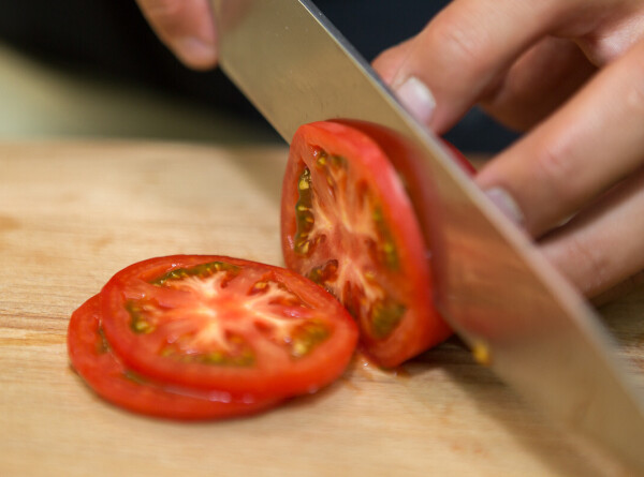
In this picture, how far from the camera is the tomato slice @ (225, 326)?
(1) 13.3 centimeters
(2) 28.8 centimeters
2
